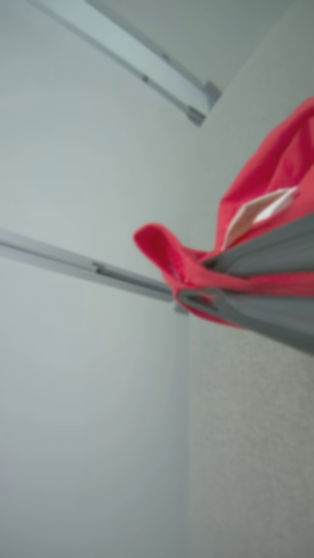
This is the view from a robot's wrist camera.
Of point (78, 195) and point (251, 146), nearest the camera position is point (251, 146).
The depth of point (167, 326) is 0.662 m.
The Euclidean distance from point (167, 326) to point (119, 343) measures 0.158 m.
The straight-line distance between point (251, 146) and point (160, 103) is 0.957 m.
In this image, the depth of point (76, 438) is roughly 0.457 m.
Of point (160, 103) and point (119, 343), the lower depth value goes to point (119, 343).
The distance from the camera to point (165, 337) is 0.645 m.
